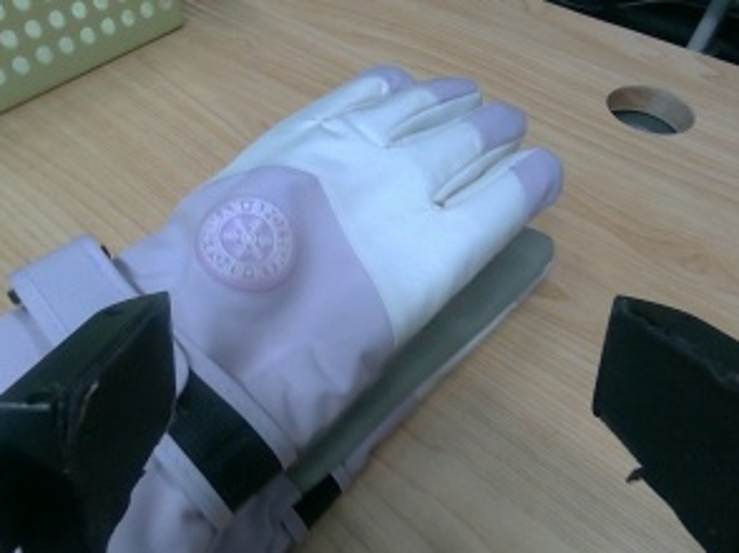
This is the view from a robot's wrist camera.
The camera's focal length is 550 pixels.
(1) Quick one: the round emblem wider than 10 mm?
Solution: yes
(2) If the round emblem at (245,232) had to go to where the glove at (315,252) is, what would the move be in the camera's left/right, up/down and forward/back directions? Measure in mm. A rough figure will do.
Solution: 20 mm to the right, 5 mm down, 6 mm forward
